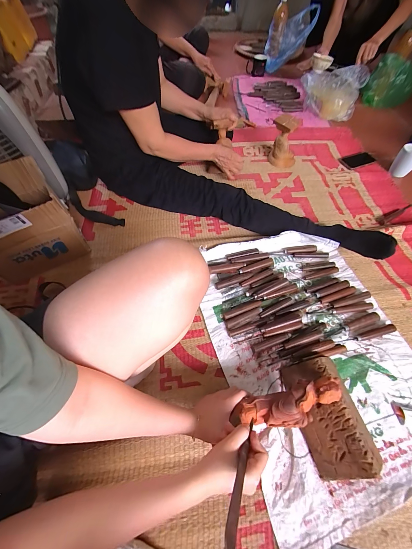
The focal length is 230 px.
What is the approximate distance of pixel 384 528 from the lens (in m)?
0.408

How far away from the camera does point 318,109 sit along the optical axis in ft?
4.050

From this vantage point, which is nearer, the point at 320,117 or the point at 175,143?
the point at 175,143

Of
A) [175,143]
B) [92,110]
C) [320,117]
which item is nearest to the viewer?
[92,110]

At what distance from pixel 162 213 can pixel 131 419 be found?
65.2cm

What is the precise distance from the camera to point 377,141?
4.360 ft

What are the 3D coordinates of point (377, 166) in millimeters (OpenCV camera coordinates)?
(754, -479, 998)

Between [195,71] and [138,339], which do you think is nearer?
[138,339]

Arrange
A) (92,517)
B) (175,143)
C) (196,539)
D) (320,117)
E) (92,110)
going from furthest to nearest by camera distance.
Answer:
(320,117) → (175,143) → (92,110) → (196,539) → (92,517)

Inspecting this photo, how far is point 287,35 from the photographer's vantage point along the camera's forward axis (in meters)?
1.368

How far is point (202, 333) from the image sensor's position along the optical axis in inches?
23.30

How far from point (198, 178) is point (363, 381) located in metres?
0.741

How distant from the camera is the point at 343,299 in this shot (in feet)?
2.080

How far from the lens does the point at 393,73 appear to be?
1204 millimetres

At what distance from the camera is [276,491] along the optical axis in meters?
0.431

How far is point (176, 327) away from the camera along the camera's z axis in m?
0.301

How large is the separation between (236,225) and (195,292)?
53.7 centimetres

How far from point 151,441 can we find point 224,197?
25.87 inches

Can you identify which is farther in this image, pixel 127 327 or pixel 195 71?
pixel 195 71

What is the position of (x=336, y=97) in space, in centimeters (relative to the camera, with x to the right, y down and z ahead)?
(65.8, -89.4, 114.1)

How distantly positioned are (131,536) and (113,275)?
1.027 ft

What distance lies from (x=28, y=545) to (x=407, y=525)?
600mm

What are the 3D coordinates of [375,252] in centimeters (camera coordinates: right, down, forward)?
(47.4, -6.3, 63.5)
